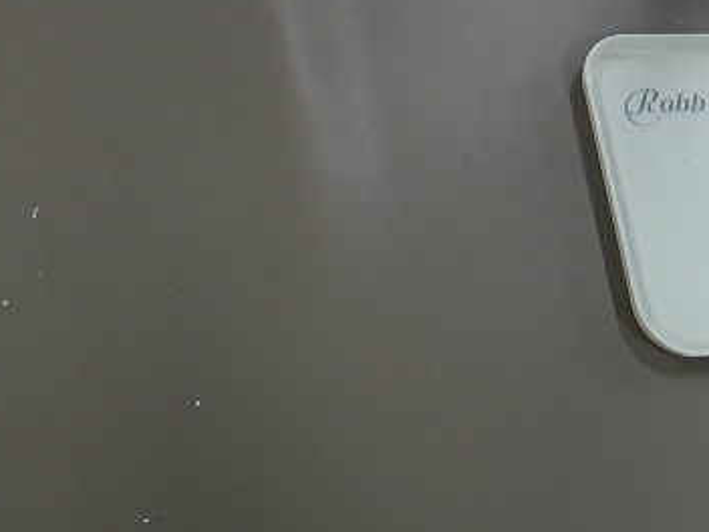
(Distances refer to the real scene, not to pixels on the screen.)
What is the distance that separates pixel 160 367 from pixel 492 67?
28.8cm

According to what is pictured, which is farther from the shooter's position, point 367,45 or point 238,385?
point 367,45

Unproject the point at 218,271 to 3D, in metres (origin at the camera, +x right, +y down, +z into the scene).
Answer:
(-0.078, 0.003, 0.536)

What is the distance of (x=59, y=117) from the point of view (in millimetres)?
554

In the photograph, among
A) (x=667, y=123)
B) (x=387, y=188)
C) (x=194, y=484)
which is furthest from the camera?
(x=667, y=123)

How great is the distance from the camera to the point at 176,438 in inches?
19.68

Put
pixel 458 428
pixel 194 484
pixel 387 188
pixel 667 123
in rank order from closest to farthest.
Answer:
pixel 194 484
pixel 458 428
pixel 387 188
pixel 667 123

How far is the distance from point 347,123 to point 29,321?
220 mm

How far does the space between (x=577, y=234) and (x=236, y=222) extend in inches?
8.22

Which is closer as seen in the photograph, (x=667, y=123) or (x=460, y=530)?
(x=460, y=530)

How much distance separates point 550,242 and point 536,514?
16.2cm

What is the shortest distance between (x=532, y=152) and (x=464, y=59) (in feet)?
0.25

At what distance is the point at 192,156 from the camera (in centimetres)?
55.8

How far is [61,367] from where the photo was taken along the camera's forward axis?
504 millimetres

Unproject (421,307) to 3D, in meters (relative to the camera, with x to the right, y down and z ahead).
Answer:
(0.039, 0.024, 0.547)

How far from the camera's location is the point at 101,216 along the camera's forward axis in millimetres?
536

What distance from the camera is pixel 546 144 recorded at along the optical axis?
59.8cm

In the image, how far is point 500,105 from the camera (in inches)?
23.73

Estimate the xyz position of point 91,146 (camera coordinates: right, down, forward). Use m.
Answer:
(-0.155, -0.071, 0.551)

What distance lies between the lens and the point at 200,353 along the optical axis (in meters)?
0.52

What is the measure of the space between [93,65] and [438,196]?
22.5 cm

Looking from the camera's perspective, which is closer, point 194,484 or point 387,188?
point 194,484

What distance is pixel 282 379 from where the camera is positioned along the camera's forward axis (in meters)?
0.52
